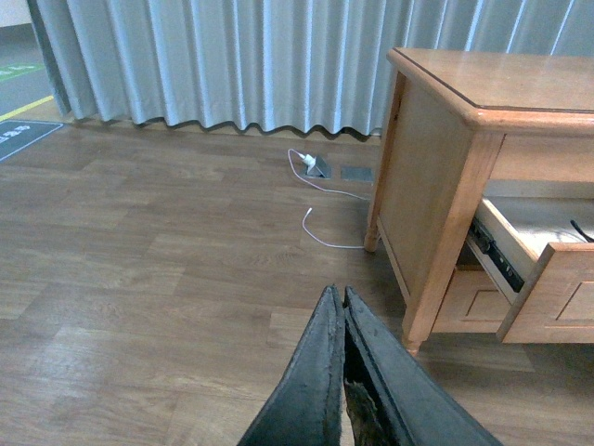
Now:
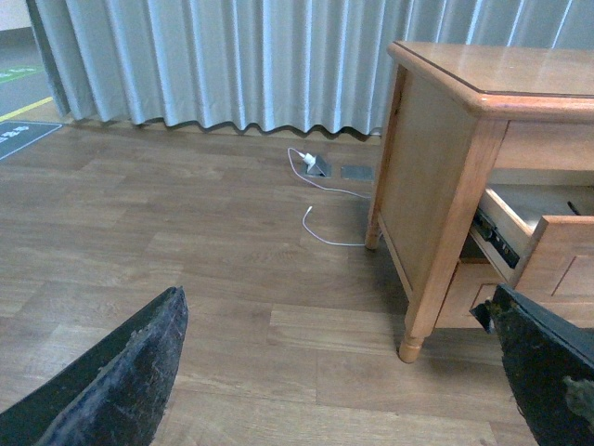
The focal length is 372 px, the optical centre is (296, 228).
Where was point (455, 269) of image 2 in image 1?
[451, 276]
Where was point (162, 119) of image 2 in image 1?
[163, 118]
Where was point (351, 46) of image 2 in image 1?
[351, 47]
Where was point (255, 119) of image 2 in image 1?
[256, 119]
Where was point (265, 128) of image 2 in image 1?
[266, 128]
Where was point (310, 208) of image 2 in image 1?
[310, 210]
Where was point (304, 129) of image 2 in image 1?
[304, 129]
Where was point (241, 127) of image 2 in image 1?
[242, 127]
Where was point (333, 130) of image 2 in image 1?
[333, 131]
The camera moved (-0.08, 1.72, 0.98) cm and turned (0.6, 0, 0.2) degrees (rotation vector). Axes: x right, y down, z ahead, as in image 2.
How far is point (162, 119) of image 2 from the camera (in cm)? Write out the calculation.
In image 1: (163, 118)
Lens distortion: small
Corrected for the turn = (163, 118) rotated by (-0.6, 0, -0.2) degrees = (163, 123)
Parallax in y = 123 - 119 = 4 px, too small to triangulate
Depth by eye ≈ 176.9 cm
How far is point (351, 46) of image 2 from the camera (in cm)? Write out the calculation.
In image 1: (351, 47)
Lens distortion: small
Corrected for the turn = (351, 47) rotated by (-0.6, 0, -0.2) degrees = (350, 52)
Parallax in y = 52 - 46 = 6 px, too small to triangulate
Depth by eye ≈ 152.6 cm
